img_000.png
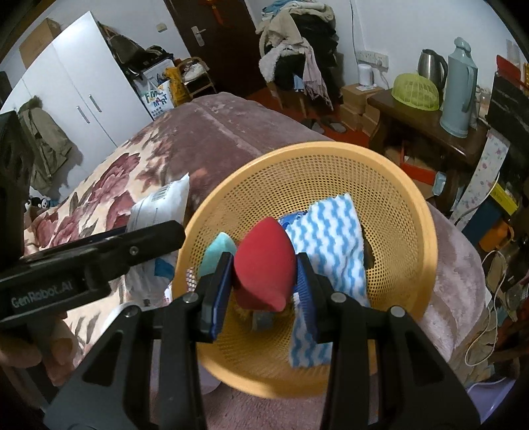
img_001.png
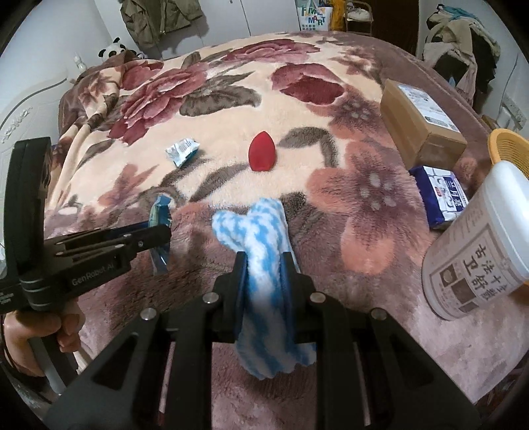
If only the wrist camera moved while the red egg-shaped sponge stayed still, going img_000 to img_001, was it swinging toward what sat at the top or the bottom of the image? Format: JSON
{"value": "the bottom"}
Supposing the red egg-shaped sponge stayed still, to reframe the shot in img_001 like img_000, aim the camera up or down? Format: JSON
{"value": "up"}
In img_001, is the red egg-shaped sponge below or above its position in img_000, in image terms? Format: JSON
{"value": "above"}
